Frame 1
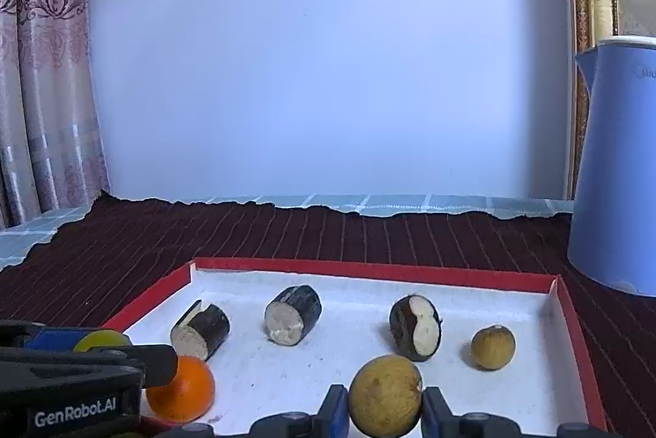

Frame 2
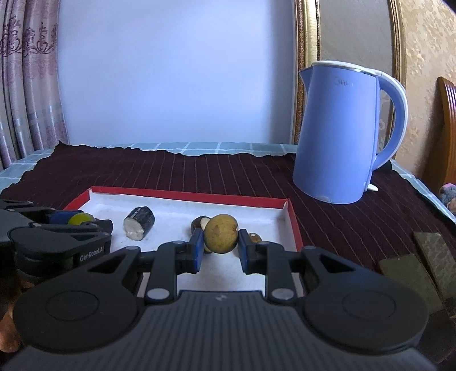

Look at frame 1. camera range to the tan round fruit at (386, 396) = 12.7 centimetres.
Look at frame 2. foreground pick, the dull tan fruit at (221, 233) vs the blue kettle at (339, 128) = The dull tan fruit.
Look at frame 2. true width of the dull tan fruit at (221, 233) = 2.1 centimetres.
